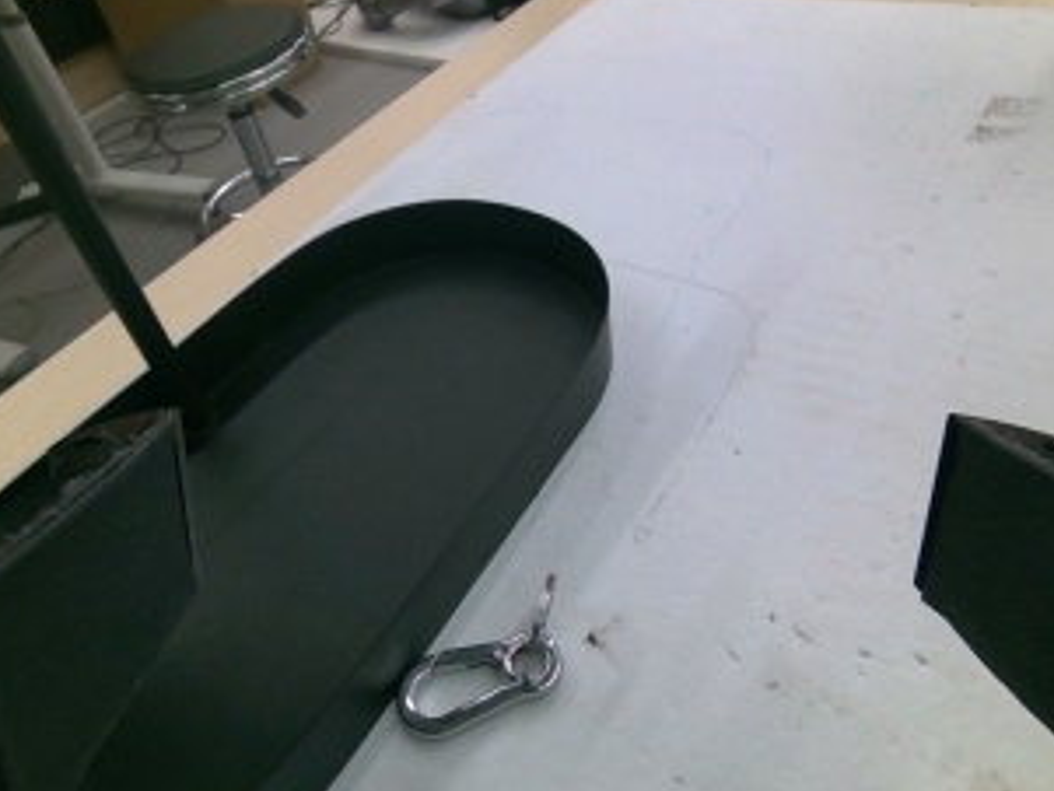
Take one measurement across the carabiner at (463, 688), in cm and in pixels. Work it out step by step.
Actual span: about 4.6 cm
Endpoints: (406, 726), (544, 636)
Apparent span = sqrt((544 - 406)^2 + (726 - 636)^2) = 165 px
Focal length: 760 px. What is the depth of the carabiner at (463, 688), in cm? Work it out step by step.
Distance = focal length * actual span / apparent span = 760 * 4.6 / 165 = 21.2 cm
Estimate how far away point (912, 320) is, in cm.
29.4
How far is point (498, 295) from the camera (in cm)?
34.0
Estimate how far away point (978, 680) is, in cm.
19.8
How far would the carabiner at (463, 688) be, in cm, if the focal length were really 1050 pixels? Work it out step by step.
Distance = focal length * actual span / apparent span = 1050 * 4.6 / 165 = 29.3 cm
